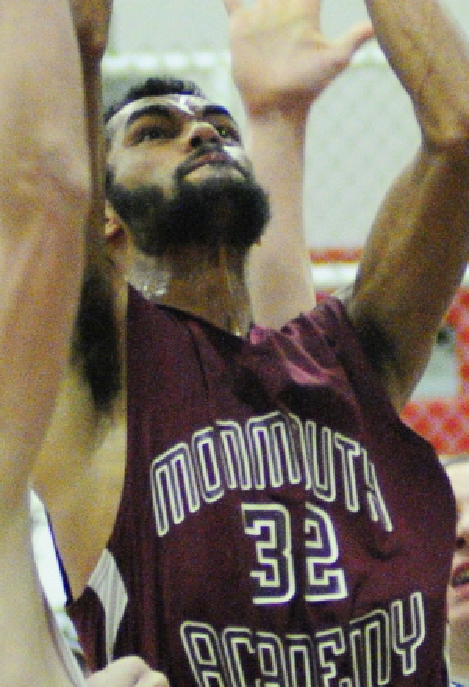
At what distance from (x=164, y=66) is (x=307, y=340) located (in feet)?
23.4

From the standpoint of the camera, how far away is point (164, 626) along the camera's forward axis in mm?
5133

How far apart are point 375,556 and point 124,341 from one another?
18.4 inches

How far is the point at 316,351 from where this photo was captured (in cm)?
567

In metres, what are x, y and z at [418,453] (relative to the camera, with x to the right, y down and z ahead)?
(0.26, 0.16, 5.64)

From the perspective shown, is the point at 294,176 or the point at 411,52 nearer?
the point at 411,52

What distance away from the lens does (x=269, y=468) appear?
5313 millimetres

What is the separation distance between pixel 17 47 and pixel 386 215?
131 centimetres

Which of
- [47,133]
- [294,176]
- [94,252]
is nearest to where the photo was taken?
[47,133]

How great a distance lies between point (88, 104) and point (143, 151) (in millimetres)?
736

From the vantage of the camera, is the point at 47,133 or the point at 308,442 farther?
the point at 308,442

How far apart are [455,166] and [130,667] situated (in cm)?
103

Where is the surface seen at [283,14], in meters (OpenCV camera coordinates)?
(0.08, -0.55, 6.57)

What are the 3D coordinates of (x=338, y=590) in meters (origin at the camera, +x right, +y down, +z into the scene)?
(0.14, 0.33, 5.20)

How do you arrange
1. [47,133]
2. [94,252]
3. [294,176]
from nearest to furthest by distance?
[47,133] → [94,252] → [294,176]

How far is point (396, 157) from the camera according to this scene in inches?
660

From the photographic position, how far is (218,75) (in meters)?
12.8

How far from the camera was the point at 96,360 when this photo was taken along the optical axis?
5.42m

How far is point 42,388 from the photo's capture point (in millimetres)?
4567

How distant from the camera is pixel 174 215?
5.72 m

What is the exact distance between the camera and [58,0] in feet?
15.3

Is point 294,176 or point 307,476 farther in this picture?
point 294,176

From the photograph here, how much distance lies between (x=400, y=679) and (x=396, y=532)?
25 cm
